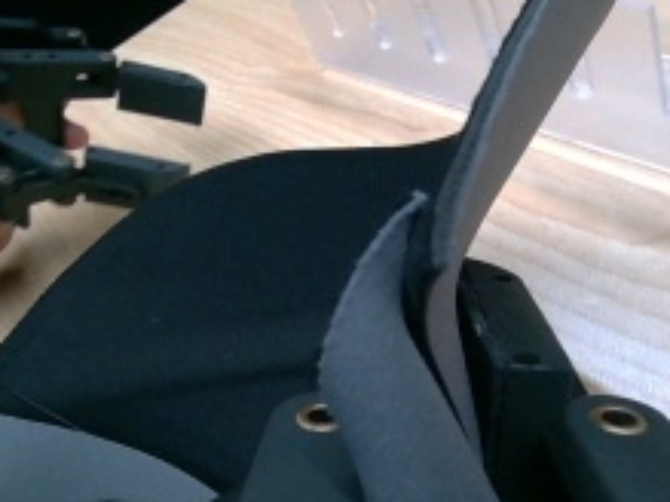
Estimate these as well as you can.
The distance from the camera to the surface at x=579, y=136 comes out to 27 cm.
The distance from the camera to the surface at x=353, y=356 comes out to 7 cm.
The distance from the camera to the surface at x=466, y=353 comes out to 9 cm.
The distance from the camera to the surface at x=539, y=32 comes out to 8 cm.
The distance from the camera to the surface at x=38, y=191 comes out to 26 cm.
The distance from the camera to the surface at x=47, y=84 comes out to 31 cm.
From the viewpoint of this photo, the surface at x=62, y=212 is 40 cm away.
